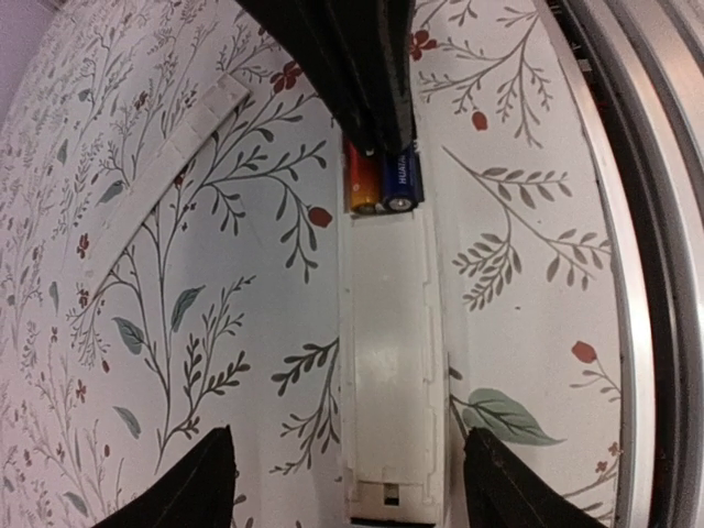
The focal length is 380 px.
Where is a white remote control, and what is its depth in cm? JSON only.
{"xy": [391, 362], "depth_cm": 9.5}
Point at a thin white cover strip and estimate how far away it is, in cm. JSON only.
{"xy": [165, 175], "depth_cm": 17.9}
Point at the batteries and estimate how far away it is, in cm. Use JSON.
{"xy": [383, 182], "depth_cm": 10.5}
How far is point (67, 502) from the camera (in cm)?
17.2
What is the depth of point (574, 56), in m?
0.120
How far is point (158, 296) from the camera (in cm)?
16.5
